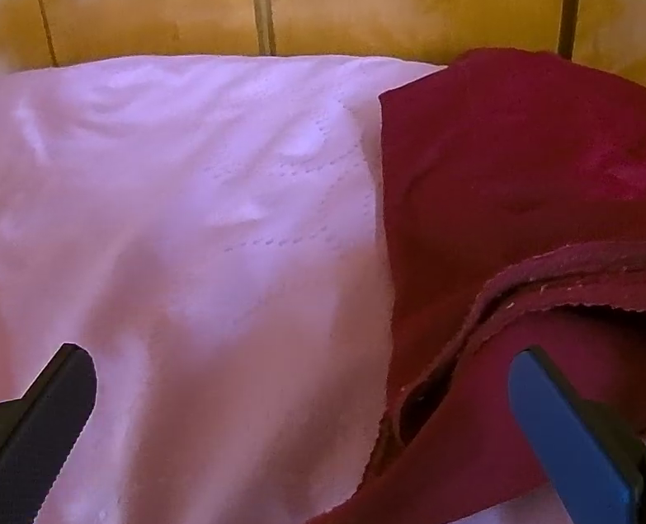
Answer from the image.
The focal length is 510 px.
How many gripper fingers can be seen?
Two gripper fingers can be seen.
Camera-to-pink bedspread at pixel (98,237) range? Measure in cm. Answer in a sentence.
The camera is 32.4 centimeters from the pink bedspread at pixel (98,237).
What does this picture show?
A dark red piece of fabric lies partly folded on a pale pink cloth surface, with a yellowish-brown panelled surface behind it and two gripper fingers at the lower edges.
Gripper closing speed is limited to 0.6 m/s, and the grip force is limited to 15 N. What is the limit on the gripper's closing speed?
The closing speed is limited to 0.6 m/s.
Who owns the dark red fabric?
The photo can't tell me that.
